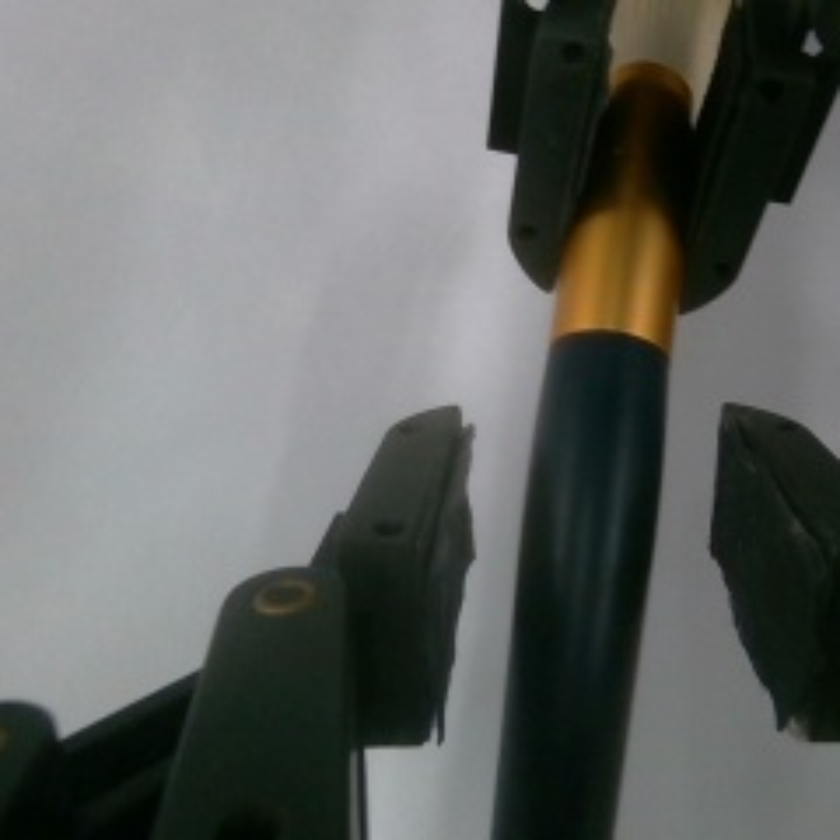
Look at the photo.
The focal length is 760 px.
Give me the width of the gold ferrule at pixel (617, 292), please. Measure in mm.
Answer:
Looks like 14 mm.
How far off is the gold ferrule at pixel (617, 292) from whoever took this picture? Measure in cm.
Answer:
Approximately 10.1 cm.
